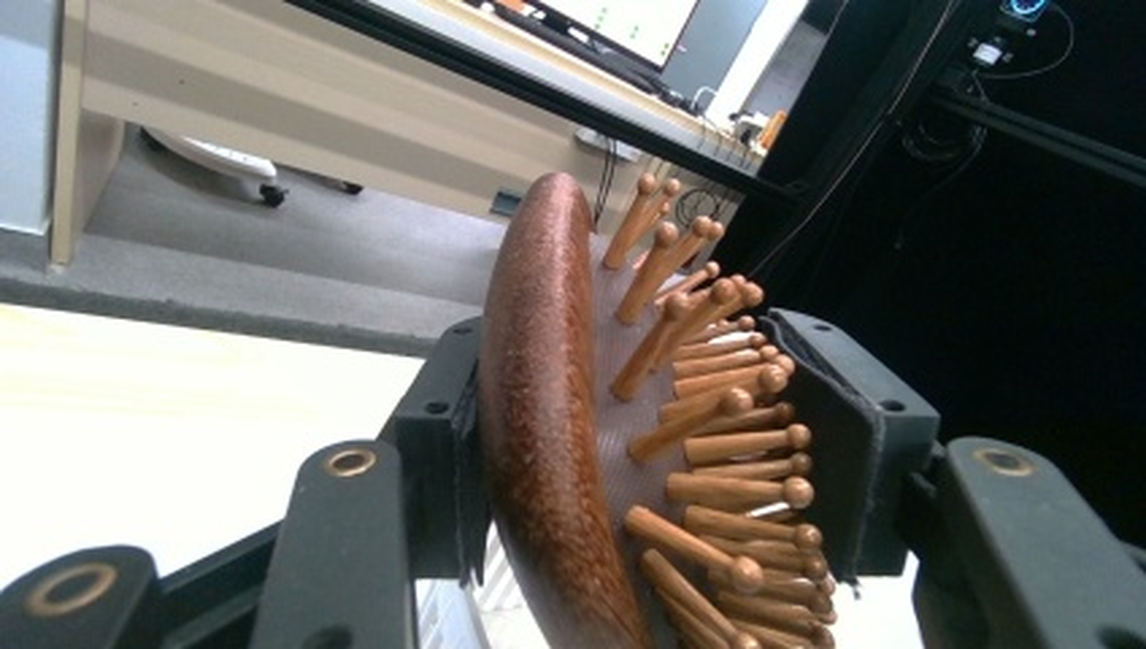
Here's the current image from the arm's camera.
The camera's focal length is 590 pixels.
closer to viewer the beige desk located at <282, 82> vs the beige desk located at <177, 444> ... The beige desk located at <177, 444>
